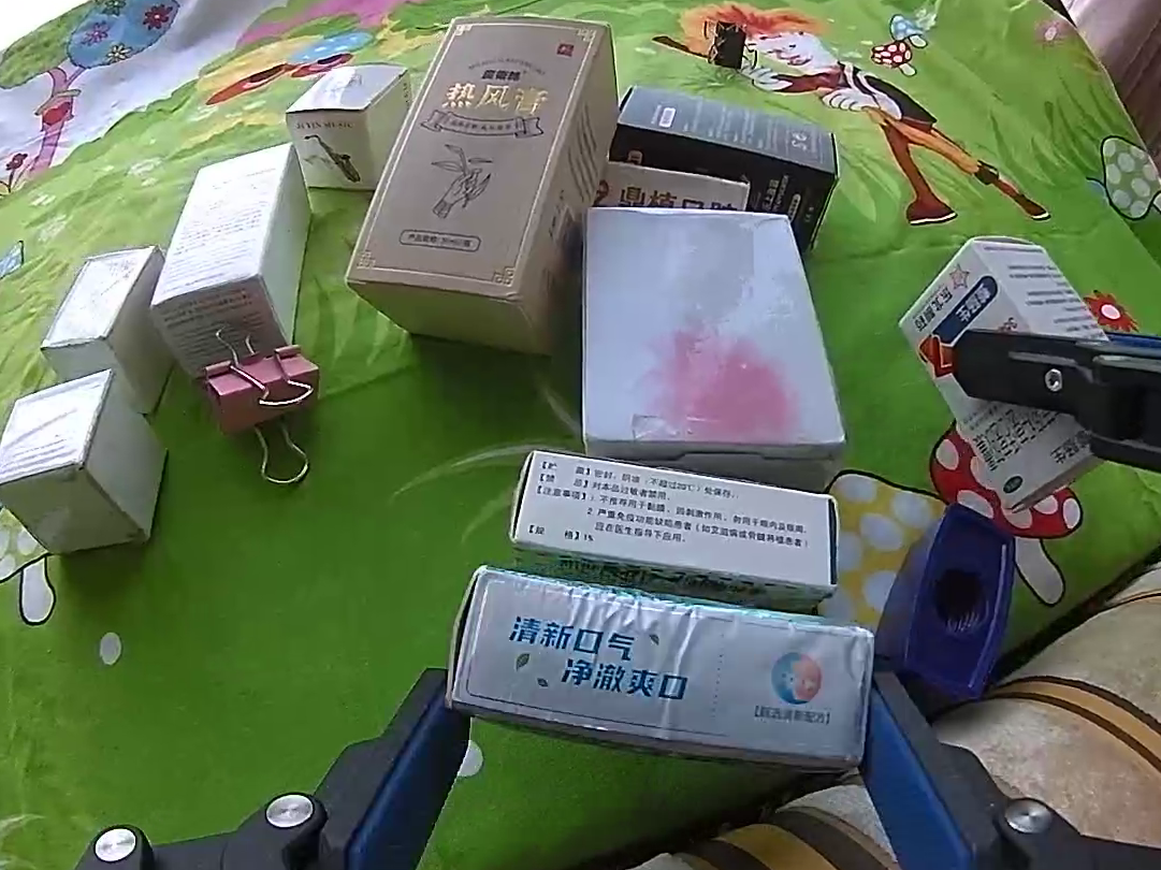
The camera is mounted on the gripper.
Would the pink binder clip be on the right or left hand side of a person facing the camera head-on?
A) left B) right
B) right
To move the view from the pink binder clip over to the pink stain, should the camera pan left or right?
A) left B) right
B) right
